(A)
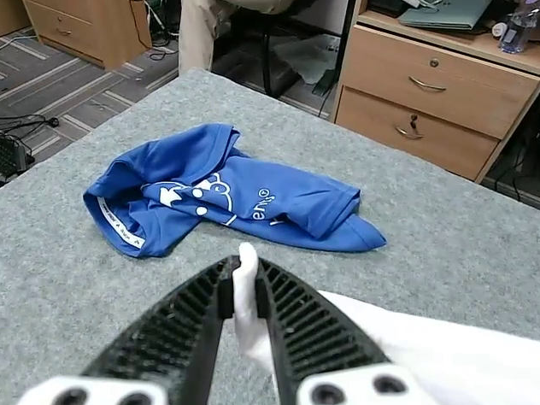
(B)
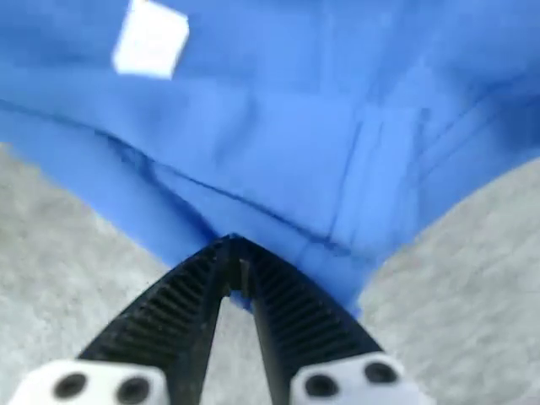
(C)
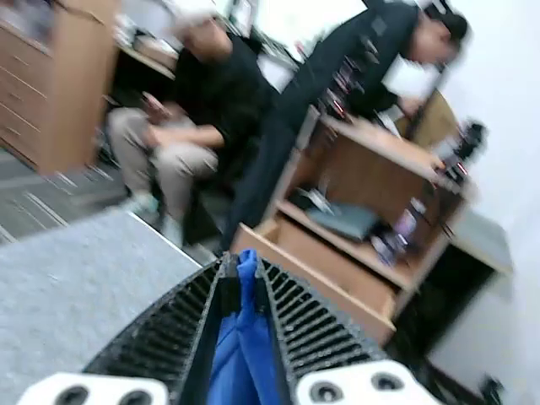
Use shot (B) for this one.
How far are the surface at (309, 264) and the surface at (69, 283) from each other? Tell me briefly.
Roughly 4.2 inches in a straight line.
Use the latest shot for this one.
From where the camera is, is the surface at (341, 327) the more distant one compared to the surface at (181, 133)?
no
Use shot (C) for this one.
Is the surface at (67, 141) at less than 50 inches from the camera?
no
